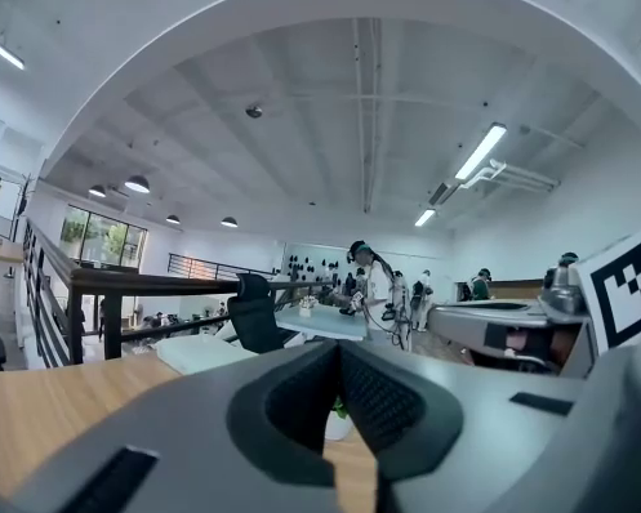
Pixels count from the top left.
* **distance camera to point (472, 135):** 2024 mm
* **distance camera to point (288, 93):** 2239 mm
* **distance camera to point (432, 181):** 3471 mm
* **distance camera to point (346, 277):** 5626 mm
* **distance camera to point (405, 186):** 3983 mm
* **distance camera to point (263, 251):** 5847 mm
